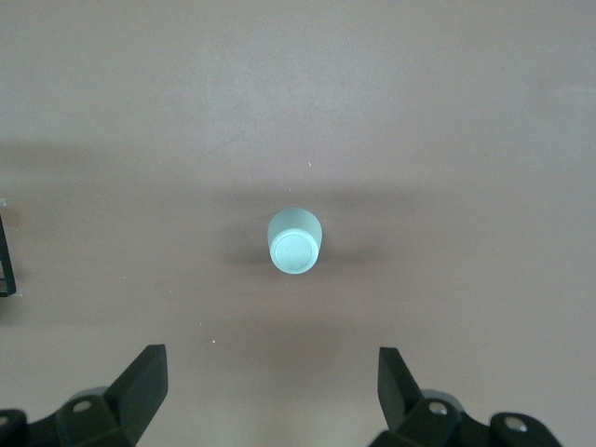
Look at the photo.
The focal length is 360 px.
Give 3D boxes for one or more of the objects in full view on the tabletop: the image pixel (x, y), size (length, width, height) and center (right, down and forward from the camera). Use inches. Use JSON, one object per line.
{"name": "light blue plastic cup", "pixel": [294, 234], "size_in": [2.6, 2.5, 3.3], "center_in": [-0.3, 0.7, 18.0]}

